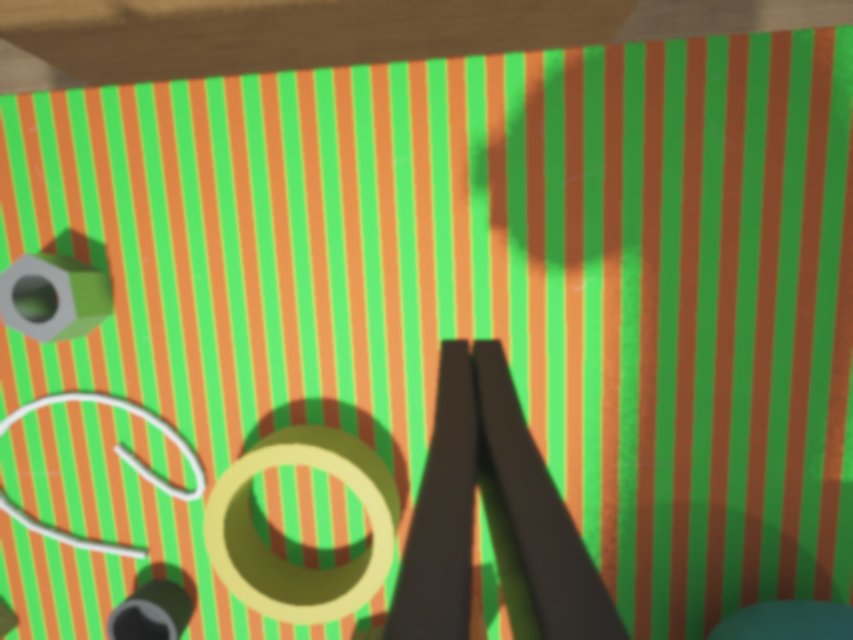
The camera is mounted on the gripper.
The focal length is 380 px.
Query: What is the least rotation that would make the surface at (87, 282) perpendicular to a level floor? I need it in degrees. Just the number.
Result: 0
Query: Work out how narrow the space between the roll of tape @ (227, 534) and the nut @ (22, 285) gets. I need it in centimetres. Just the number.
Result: 10.3
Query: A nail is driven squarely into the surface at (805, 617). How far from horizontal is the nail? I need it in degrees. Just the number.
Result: 25
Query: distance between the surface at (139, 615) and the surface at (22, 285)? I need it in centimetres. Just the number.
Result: 19.6
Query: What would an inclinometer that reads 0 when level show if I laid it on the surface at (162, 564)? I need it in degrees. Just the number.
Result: 0
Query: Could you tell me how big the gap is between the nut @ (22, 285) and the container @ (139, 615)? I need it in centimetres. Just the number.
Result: 14.4
